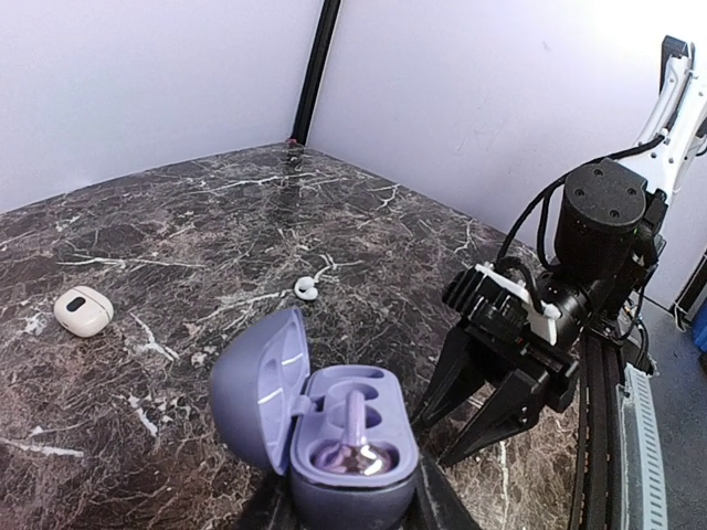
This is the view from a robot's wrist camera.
Q1. Tell me how far into the scene the open purple charging case at <331, 442> sits, measured from the camera. (Unit: m)
A1. 0.073 meters

Q2. When you look at this picture and think about how far things are from the camera, which would you say is nearer, the spot at pixel <355, 241> or the spot at pixel <462, 364>?
A2. the spot at pixel <462, 364>

Q3. How far is the tiny white earbud at <305, 289> from me, looking through this camera (m)?
A3. 0.394 meters

Q4. Which is closer to where the photo was taken from, the spot at pixel <72, 318> or the spot at pixel <145, 103>?
A4. the spot at pixel <72, 318>

Q5. Would the spot at pixel <292, 472> be farther from the viewpoint than the spot at pixel <32, 292>? Answer yes or no.
A5. no

Q6. What is the depth value of the spot at pixel <583, 414> (m)?
A6. 0.328 meters

